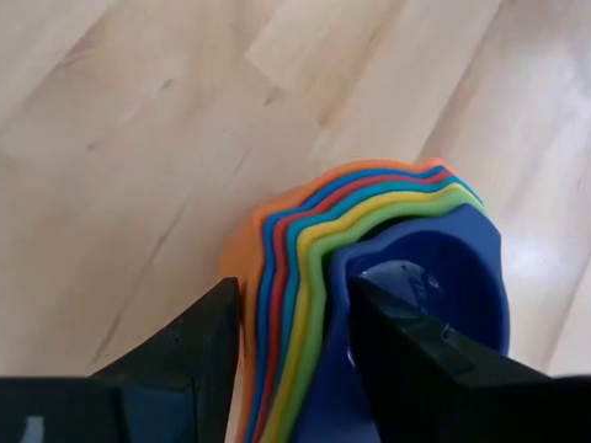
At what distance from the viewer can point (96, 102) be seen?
0.406 feet

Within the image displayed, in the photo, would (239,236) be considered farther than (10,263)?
Yes

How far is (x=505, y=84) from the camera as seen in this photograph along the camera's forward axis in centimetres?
21.3

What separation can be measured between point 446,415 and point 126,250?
10.4 centimetres

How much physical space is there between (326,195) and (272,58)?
75mm

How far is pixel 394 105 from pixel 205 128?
0.087 metres

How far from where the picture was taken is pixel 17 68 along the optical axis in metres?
0.114

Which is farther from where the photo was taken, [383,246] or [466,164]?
[466,164]

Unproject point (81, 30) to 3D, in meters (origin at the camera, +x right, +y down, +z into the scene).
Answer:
(-0.069, -0.062, 0.122)

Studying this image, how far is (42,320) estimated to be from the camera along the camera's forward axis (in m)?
0.115

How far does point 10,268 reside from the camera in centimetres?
11.2

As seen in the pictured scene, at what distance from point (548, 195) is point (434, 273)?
15.7 cm

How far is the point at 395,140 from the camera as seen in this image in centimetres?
17.9

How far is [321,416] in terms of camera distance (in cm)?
8.8

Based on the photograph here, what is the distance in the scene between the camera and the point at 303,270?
0.300 feet

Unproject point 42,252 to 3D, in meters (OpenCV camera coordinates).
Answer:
(-0.078, 0.010, 0.116)

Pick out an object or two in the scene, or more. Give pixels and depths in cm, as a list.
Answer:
- nested rims (292, 277): 9.2 cm

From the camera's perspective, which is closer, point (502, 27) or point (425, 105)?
point (425, 105)
